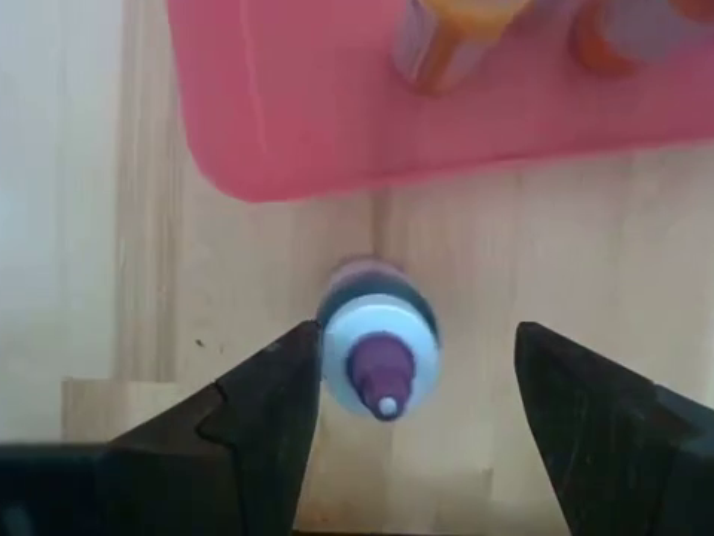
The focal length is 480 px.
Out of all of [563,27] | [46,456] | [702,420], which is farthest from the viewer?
[563,27]

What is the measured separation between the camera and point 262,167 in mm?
196

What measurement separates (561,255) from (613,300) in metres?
0.031

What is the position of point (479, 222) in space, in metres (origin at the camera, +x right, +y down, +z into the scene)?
(0.052, -0.019, 0.200)

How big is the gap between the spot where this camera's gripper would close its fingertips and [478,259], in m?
0.102

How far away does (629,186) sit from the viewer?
0.198m

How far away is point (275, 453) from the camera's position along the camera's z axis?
7.3 centimetres

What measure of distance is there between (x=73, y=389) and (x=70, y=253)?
0.057m

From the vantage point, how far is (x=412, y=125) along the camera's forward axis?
195 millimetres

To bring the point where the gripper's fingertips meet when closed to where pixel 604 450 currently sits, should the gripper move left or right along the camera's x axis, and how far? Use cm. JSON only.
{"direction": "right", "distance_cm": 2.0}

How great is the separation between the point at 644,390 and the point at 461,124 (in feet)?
0.486

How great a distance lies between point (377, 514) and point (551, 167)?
0.555ft

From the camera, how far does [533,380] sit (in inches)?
3.71

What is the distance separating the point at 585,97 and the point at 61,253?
0.224 metres

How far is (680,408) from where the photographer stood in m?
0.063

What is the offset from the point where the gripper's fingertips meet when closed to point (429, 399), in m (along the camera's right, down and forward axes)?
(0.016, 0.039, 0.100)

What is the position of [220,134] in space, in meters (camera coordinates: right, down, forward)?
(-0.054, -0.053, 0.195)

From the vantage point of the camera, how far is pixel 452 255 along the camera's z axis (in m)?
0.202

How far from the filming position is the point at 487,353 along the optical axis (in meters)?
0.206

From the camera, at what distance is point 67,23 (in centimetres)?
19.2

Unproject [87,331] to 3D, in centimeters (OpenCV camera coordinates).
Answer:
(-11.1, 2.6, 20.4)

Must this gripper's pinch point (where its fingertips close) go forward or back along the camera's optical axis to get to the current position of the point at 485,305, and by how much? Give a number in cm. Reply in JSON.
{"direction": "forward", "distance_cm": 9.5}

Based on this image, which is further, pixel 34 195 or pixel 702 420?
pixel 34 195

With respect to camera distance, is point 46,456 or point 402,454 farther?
point 402,454

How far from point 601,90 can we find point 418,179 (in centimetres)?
8.5

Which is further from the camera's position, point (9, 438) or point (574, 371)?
point (9, 438)

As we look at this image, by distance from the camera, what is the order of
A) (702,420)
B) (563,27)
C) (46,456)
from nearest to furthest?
(46,456), (702,420), (563,27)
